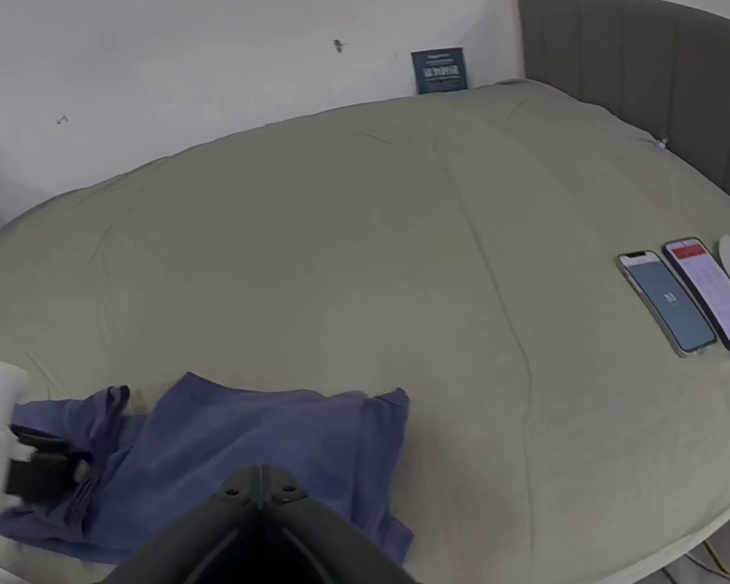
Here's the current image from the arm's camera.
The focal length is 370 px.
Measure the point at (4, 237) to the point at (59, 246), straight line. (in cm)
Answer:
about 55.6 centimeters
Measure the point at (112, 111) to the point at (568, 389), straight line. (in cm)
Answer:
about 140.0 centimeters
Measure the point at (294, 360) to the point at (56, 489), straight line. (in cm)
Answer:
about 24.0 centimeters
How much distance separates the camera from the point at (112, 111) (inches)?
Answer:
about 37.9 inches
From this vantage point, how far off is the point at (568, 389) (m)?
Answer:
about 0.286 meters
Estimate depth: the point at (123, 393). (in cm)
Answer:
about 28.0 centimeters
